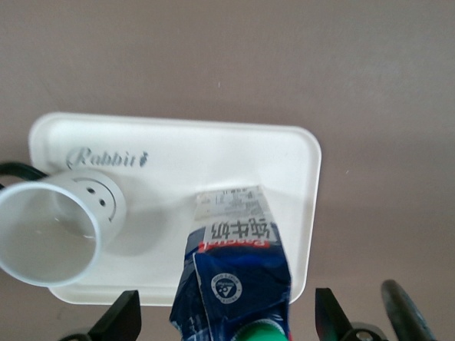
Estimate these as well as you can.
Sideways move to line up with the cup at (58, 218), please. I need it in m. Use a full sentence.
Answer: The left/right gap between the gripper fingers and the cup at (58, 218) measures 0.191 m to the left.
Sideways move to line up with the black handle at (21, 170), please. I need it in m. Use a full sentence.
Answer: The left/right gap between the gripper fingers and the black handle at (21, 170) measures 0.214 m to the left.
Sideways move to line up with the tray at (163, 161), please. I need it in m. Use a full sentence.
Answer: The left/right gap between the gripper fingers and the tray at (163, 161) measures 0.079 m to the left.
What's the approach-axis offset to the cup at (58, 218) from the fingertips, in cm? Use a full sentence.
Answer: The approach depth from the fingertips to the cup at (58, 218) is about 15.7 cm.
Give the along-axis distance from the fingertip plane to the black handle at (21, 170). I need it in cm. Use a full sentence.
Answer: Only counting the approach direction, the black handle at (21, 170) is forward of the fingertip plane by 14.0 cm.
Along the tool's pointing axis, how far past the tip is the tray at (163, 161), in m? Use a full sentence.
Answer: The remaining forward travel before the fingers are even with the tray at (163, 161) is 0.168 m.
